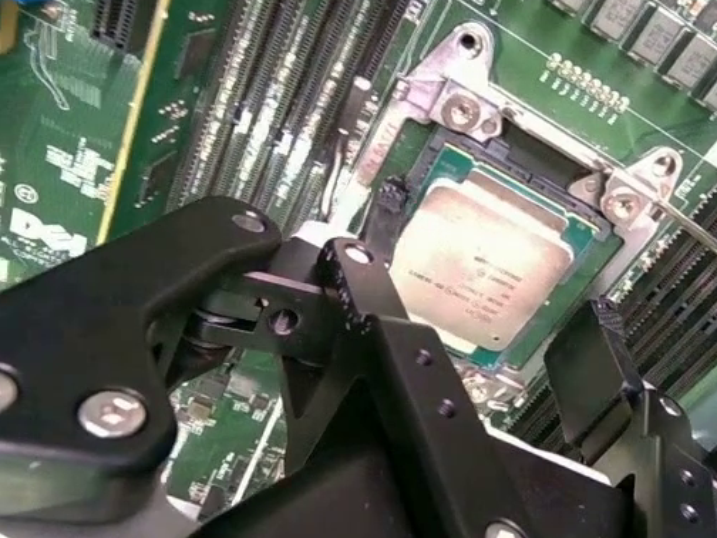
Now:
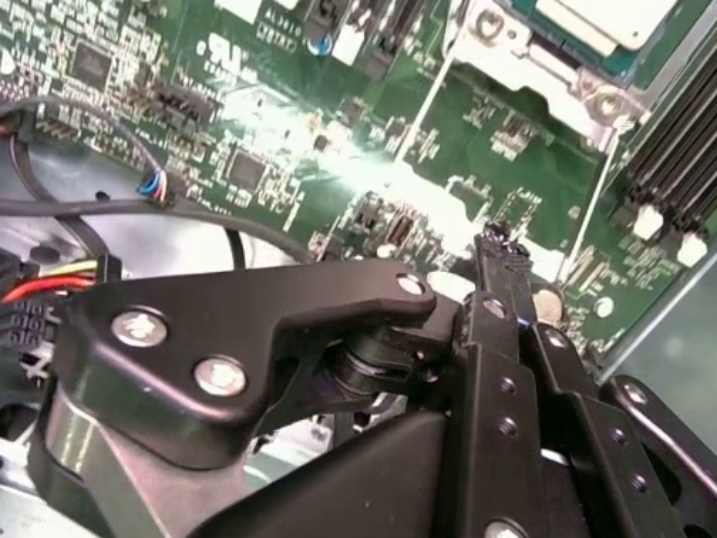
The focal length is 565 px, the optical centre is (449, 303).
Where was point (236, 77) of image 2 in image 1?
hidden
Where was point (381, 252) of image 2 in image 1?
hidden
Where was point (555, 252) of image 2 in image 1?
hidden
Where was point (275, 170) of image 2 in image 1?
hidden
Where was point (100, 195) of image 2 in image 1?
out of view
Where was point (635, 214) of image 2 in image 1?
hidden
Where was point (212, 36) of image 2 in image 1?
hidden
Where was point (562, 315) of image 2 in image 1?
out of view
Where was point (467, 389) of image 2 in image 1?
on the gripper
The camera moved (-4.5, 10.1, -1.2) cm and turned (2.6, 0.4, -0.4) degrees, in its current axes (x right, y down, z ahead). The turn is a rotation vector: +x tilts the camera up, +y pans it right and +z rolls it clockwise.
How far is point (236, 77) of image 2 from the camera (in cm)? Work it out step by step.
Same point in image 1: hidden, so can't triangulate
Estimated depth ≈ 18.8 cm
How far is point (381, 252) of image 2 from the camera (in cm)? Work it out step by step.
Same point in image 1: hidden, so can't triangulate
Estimated depth ≈ 20.7 cm
